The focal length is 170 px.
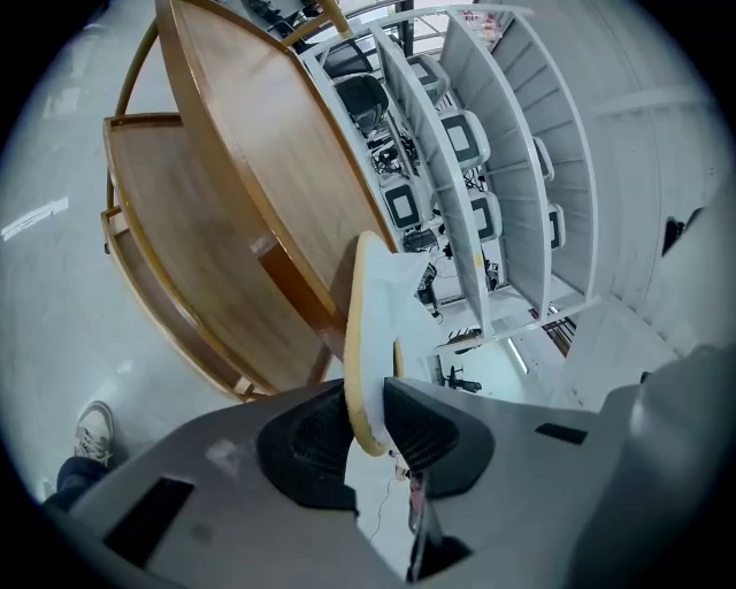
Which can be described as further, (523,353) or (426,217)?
(523,353)

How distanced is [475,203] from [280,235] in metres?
1.075

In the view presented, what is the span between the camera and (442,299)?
5.375ft

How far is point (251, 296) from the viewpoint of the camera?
280mm

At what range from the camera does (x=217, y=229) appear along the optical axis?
24.1 centimetres

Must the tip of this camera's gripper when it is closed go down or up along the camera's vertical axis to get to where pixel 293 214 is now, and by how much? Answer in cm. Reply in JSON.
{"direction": "up", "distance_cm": 11.3}

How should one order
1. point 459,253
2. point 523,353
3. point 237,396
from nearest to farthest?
1. point 237,396
2. point 459,253
3. point 523,353

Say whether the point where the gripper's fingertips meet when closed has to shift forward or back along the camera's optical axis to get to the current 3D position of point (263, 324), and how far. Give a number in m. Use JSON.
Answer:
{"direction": "forward", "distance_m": 0.175}

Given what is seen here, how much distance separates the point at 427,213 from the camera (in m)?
0.946

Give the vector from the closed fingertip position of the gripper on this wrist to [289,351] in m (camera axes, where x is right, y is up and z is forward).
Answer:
(-0.171, -0.060, 0.204)

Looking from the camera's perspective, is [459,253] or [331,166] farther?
[459,253]

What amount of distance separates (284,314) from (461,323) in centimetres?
152.0

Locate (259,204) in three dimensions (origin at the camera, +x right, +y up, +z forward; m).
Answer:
(-0.056, 0.045, 0.072)

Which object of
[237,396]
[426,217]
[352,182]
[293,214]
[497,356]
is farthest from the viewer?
[497,356]

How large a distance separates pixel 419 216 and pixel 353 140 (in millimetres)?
548

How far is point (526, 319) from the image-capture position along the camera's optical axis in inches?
144.58

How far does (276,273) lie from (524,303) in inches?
70.45

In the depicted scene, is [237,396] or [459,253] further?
[459,253]

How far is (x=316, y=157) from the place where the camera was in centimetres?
17.6

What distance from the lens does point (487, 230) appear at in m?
0.885

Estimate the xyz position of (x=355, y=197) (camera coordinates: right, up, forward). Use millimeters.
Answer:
(-27, 157, 261)

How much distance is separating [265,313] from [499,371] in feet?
18.306

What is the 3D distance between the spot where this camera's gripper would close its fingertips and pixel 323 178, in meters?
0.210

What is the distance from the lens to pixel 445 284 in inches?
64.41

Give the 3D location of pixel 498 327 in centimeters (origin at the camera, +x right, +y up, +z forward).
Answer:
(387.5, -103.3, 463.0)

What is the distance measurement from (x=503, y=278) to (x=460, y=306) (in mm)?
489

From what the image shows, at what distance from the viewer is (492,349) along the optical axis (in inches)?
174.51
